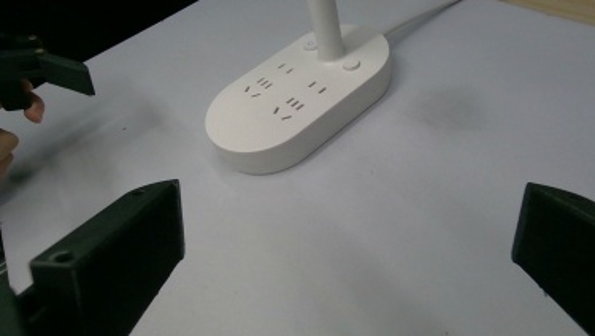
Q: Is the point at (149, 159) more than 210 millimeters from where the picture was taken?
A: yes
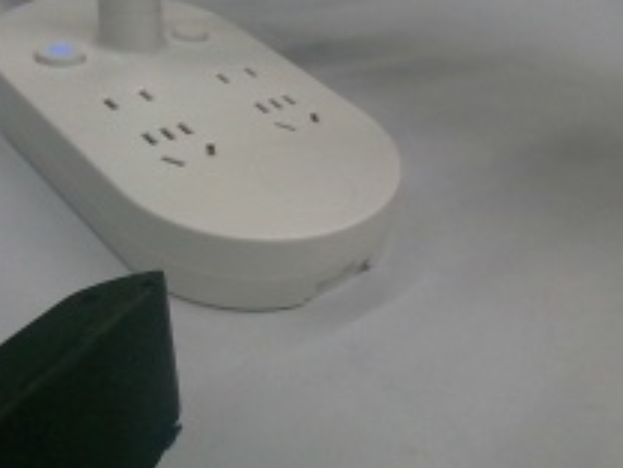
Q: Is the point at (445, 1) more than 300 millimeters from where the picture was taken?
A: yes
